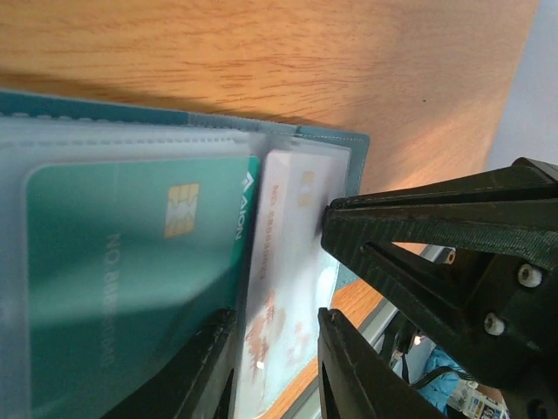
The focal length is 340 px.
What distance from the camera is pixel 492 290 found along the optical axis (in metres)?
0.113

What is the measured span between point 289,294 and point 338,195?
4.4 centimetres

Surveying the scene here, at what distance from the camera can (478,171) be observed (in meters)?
0.490

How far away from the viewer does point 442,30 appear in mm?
194

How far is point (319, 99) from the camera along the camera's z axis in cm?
11.8

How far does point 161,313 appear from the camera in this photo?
0.228 ft

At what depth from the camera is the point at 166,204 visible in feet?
0.207

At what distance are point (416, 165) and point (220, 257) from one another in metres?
0.194

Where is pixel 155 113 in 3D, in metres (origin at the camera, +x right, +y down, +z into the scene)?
(-0.025, -0.019, 0.069)

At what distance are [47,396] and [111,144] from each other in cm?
4.1

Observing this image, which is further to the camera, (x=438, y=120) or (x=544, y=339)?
(x=438, y=120)

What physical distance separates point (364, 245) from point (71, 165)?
9.9 cm

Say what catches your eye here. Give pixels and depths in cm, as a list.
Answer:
- pale card [288,253]: 10.7 cm

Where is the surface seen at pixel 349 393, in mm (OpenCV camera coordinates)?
(13, 34, 62)

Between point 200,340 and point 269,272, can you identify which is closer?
point 200,340

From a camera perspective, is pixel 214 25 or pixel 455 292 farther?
pixel 455 292

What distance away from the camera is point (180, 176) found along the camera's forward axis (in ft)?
0.210

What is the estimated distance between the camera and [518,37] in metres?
0.401
